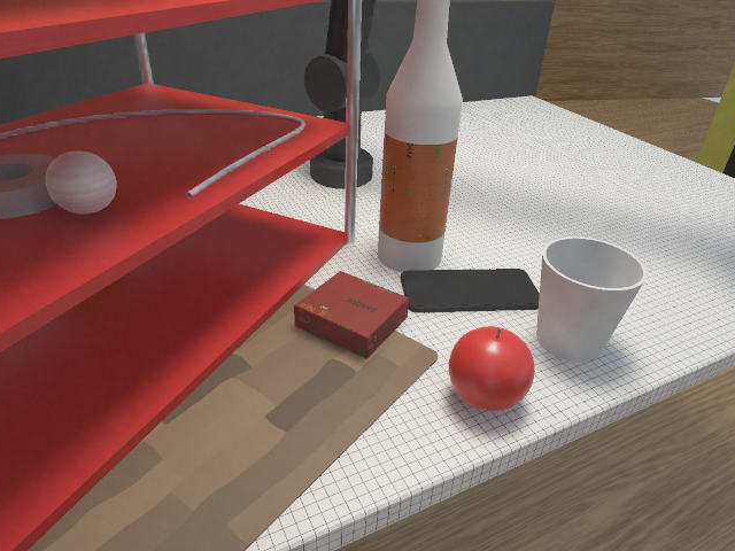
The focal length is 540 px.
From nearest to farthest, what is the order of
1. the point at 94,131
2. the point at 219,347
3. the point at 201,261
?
the point at 219,347
the point at 94,131
the point at 201,261

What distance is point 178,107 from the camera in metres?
0.600

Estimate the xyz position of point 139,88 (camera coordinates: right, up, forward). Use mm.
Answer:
(-270, 222, 653)

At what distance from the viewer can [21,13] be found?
0.929 feet

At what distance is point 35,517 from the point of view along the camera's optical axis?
0.340 m

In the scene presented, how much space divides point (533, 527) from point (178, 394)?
102.7cm

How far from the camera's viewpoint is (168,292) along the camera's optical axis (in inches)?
21.29

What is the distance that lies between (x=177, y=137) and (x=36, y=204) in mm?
169

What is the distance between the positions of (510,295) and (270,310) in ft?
0.811

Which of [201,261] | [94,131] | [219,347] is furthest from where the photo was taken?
[201,261]

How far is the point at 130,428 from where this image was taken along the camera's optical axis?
399mm

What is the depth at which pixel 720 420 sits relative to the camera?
1463mm

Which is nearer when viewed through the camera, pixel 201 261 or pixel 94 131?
pixel 94 131

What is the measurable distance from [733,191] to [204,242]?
0.808 meters

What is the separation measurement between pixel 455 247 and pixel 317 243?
0.553ft

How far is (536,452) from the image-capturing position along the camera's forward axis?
1.410 ft

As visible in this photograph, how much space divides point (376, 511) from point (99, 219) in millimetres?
275

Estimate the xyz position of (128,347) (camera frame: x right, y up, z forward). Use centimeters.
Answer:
(-20.5, -6.2, 47.2)

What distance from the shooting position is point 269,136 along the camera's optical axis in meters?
0.537

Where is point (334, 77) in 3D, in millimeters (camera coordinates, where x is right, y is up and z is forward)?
(-42, 257, 704)

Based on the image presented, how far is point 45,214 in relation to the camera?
0.385m

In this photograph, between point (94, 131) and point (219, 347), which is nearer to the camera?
point (219, 347)
